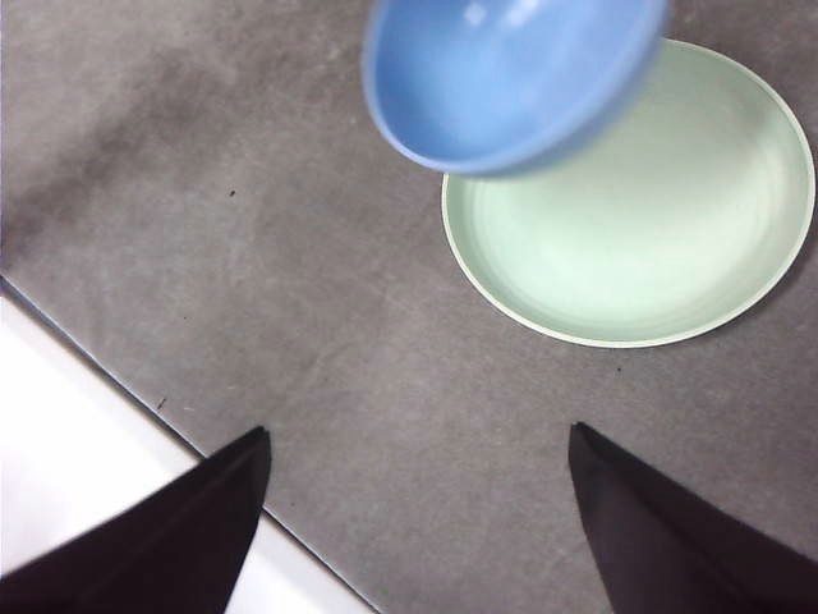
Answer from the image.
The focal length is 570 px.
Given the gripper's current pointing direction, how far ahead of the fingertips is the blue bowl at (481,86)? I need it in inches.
About 9.0 inches.
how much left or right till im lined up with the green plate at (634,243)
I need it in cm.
Something like 12.6 centimeters to the right.
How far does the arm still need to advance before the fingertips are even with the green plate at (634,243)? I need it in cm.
About 22.5 centimeters along the axis.
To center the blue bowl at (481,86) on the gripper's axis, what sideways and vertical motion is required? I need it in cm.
Move 3.3 centimeters to the right and 6.9 centimeters up.
